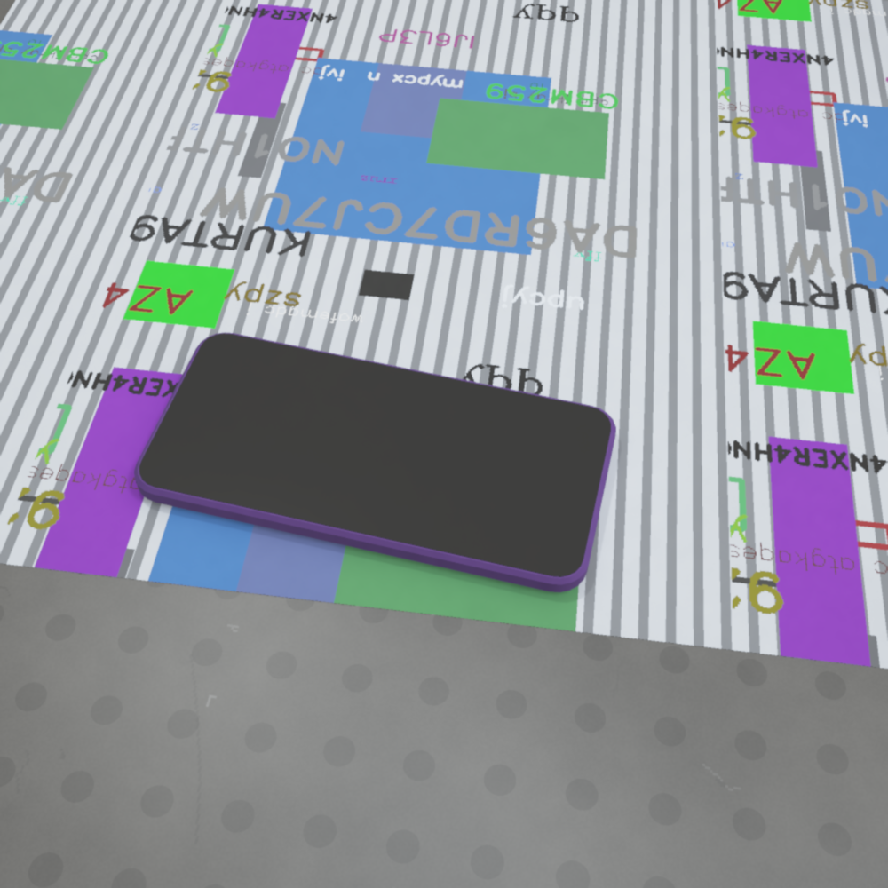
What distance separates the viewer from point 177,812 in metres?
0.334

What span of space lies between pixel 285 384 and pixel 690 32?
0.298 m

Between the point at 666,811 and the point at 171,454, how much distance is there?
0.661ft

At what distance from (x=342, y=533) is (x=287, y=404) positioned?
59mm

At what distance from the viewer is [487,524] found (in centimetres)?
38.6

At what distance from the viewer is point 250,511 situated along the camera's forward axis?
1.274ft

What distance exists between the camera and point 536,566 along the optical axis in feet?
1.233

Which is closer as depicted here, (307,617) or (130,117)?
(307,617)

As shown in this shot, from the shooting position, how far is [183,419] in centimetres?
41.1

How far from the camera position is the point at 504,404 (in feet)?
1.368

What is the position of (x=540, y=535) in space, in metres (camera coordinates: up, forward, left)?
(-0.030, 0.383, -0.032)

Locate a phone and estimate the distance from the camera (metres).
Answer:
(384, 460), 0.401 metres

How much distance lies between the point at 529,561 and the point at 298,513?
0.079 metres

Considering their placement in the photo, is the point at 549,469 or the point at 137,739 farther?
the point at 549,469

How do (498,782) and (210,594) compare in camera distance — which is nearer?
(498,782)

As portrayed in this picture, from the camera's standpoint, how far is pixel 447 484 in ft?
1.297

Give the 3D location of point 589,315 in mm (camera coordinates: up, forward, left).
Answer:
(51, 456, -57)

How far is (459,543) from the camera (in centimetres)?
38.1
